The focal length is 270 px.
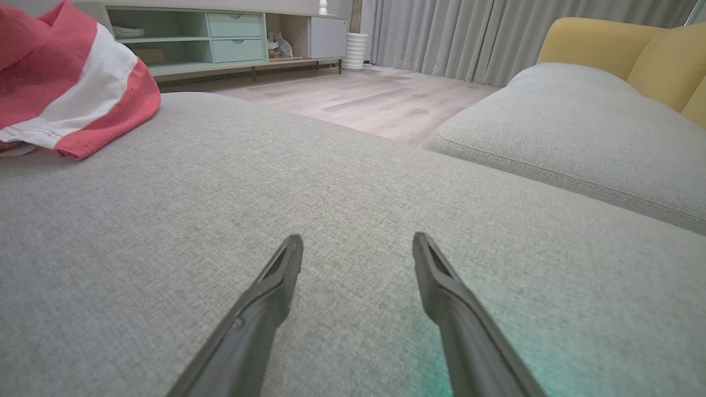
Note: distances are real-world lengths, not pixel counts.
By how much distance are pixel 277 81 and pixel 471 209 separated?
2.540 metres

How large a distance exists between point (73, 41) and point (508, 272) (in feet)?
1.133

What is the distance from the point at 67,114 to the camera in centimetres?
20.1

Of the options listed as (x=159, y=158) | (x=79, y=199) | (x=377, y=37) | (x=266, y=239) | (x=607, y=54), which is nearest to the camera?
(x=266, y=239)

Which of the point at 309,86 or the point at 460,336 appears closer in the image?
the point at 460,336

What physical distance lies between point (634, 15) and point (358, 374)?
145.09 inches

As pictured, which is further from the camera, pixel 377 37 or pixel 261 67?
pixel 377 37

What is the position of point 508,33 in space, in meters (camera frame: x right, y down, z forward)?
(1.602, -1.935, 2.718)

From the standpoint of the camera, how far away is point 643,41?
1643 mm

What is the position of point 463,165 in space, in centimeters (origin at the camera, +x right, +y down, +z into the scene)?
(9.3, -4.7, 22.9)

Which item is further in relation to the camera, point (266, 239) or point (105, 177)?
point (105, 177)

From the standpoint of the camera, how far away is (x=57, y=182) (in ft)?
0.533

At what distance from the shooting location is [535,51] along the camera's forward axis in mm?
2665

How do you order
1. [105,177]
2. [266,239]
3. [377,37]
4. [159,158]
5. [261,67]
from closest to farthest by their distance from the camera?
[266,239] < [105,177] < [159,158] < [261,67] < [377,37]

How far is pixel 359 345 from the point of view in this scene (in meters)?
0.089

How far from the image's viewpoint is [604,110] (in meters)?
0.524

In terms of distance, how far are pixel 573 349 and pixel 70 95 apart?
1.156 feet

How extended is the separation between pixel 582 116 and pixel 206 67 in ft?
6.690

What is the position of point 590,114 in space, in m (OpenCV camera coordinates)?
(0.435, -0.195, 0.480)

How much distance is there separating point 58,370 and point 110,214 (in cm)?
8.6

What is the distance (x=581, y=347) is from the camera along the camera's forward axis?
92 mm

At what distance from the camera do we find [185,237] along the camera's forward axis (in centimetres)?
12.7

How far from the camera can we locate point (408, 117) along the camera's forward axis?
1.692 metres
